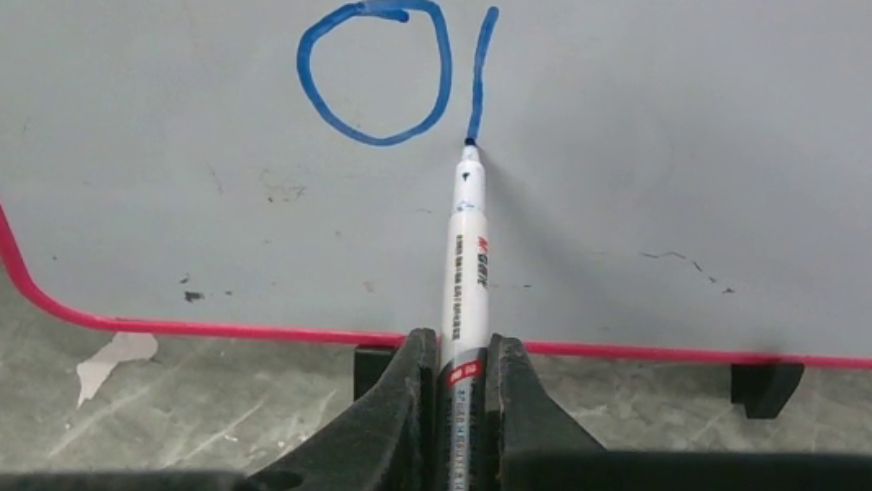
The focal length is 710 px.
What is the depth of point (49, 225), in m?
0.202
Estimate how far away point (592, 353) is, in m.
0.269
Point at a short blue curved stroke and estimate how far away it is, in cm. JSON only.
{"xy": [390, 8], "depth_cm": 16.4}
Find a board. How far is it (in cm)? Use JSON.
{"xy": [832, 93], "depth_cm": 19.2}
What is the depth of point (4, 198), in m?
0.194
